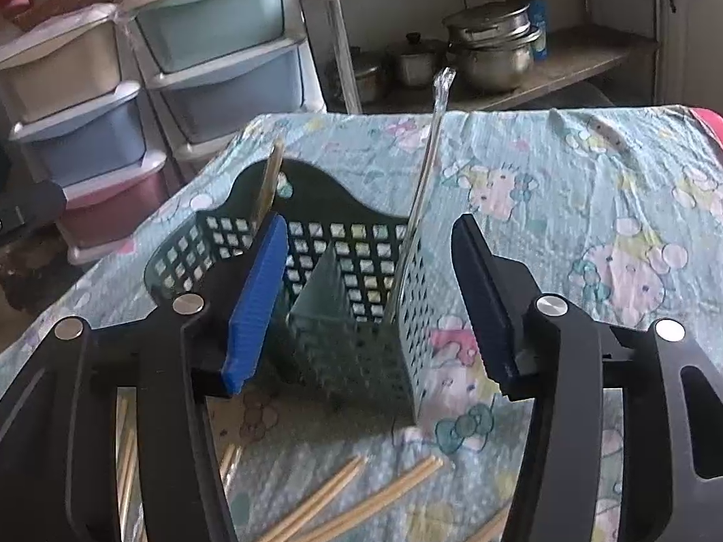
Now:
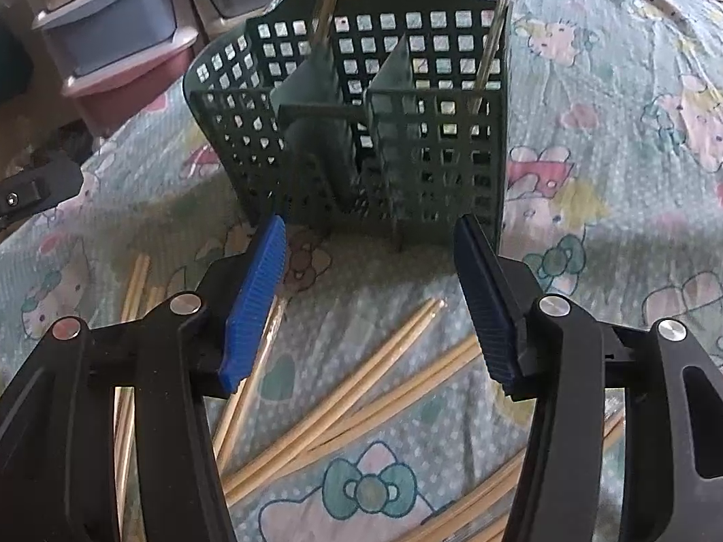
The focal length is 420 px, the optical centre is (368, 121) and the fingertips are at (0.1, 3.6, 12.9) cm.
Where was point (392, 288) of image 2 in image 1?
[327, 444]
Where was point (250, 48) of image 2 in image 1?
[201, 236]
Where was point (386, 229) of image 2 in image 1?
[322, 396]
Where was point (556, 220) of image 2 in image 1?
[470, 390]
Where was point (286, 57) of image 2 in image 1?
[232, 246]
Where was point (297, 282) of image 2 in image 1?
[251, 434]
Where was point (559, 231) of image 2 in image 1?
[471, 400]
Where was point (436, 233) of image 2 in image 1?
[364, 399]
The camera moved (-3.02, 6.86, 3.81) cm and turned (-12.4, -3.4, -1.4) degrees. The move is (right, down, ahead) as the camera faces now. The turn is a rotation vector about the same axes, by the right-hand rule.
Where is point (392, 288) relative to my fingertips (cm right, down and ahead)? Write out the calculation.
Match in image 1: (327, 444)
Lens distortion: too large to triangulate
Depth ≈ 21.5 cm
Right of the camera ≈ 1.3 cm
Down from the camera ≈ 9.1 cm
Offset = (right, down, depth) − fingertips = (1.3, 9.1, 21.5) − (0.1, 3.6, 12.9) = (1.2, 5.5, 8.6) cm
If I closed now, would that point be between the fingertips? no
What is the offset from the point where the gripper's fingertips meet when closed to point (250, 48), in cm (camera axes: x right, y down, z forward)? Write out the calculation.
Match in image 1: (201, 236)
Lens distortion: too large to triangulate
Depth ≈ 27.5 cm
Right of the camera ≈ -8.1 cm
Down from the camera ≈ -5.0 cm
Offset = (right, down, depth) − fingertips = (-8.1, -5.0, 27.5) − (0.1, 3.6, 12.9) = (-8.2, -8.6, 14.6) cm
If I closed now, would that point be between the fingertips? no
